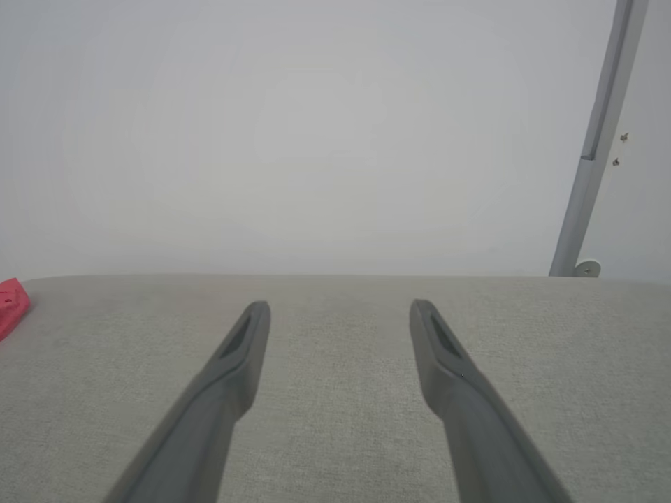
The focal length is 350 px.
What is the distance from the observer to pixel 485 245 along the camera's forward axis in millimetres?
596

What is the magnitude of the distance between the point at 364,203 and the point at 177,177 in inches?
13.09

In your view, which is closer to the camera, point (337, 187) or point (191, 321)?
point (191, 321)

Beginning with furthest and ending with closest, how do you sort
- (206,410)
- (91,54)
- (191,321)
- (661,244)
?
(661,244), (91,54), (191,321), (206,410)

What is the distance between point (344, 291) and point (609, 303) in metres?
0.30

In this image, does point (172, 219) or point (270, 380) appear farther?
point (172, 219)

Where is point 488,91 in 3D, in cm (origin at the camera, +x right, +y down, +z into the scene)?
(22.2, -23.0, 49.4)

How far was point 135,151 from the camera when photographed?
595 mm

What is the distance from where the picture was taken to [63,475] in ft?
0.89

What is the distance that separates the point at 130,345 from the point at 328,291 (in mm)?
237

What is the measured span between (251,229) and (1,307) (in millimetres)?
368

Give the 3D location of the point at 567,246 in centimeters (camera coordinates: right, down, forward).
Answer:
(43.2, -0.9, 63.7)

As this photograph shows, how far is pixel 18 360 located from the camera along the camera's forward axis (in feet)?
1.29

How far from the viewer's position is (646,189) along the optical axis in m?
0.58

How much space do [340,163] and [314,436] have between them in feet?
1.35

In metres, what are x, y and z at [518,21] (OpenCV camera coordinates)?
(0.245, -0.308, 0.452)

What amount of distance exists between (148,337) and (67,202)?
44.8 centimetres

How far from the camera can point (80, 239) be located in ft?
2.28

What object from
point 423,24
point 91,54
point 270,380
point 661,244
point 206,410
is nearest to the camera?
point 206,410

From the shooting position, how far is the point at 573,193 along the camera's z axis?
59.6 centimetres

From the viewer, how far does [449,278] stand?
0.45 meters

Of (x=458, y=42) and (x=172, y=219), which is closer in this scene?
(x=458, y=42)

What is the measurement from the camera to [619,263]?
64.1 cm
